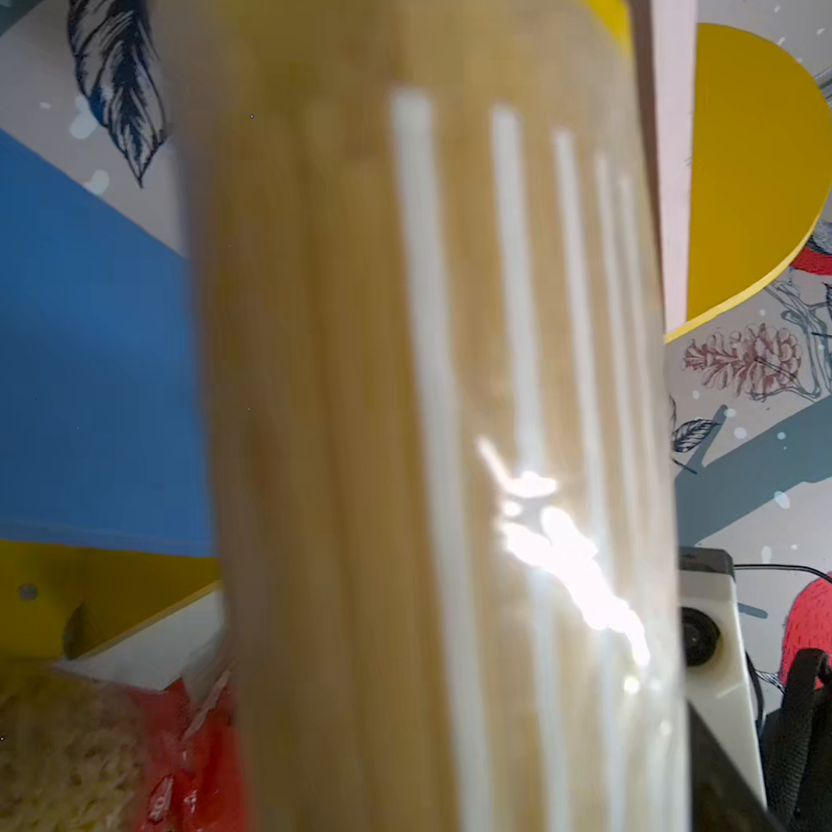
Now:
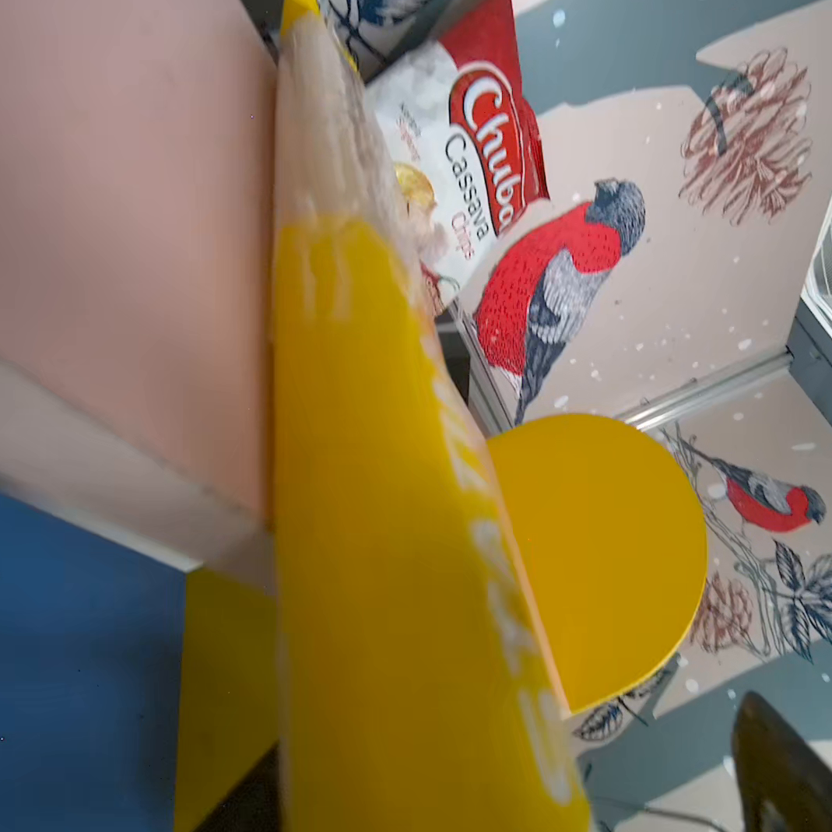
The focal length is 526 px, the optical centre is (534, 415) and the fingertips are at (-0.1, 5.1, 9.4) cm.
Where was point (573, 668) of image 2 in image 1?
[697, 267]
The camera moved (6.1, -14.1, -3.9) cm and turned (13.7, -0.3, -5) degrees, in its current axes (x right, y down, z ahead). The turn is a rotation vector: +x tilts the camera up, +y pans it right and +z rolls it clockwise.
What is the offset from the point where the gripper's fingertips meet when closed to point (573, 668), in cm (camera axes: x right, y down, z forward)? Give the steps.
In image 1: (697, 267)
Lens distortion: small, but non-square pixels can throw off triangulation
Depth ~ 33.7 cm
Right of the camera ~ 2.5 cm
Down from the camera ~ 15.2 cm
Offset = (right, down, depth) - fingertips = (2.5, 15.2, 33.7) - (-0.1, 5.1, 9.4) = (2.6, 10.1, 24.3) cm
Would closing now pinch that exact spot? no
